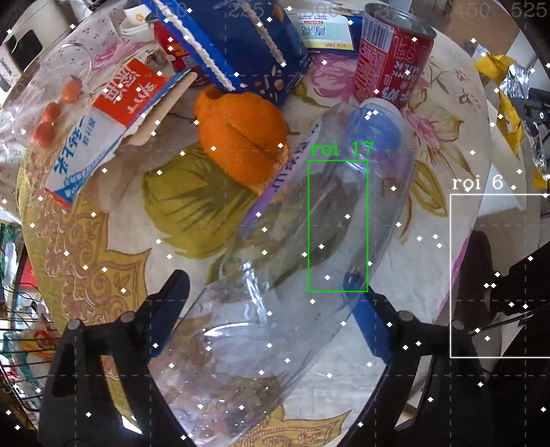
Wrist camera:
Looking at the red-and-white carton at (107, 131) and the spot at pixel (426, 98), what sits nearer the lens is the red-and-white carton at (107, 131).
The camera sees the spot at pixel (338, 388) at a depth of 0.095 m.
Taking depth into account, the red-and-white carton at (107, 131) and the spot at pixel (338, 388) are 0.236 m apart.
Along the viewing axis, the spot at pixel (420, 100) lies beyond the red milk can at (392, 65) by 0.049 m.
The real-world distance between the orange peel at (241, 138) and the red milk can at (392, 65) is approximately 0.107 m.
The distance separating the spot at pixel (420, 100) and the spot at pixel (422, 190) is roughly 0.099 m.
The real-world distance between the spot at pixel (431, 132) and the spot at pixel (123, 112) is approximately 0.250 m.
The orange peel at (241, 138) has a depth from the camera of 0.109 m.
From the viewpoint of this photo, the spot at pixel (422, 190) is 0.121 m away.
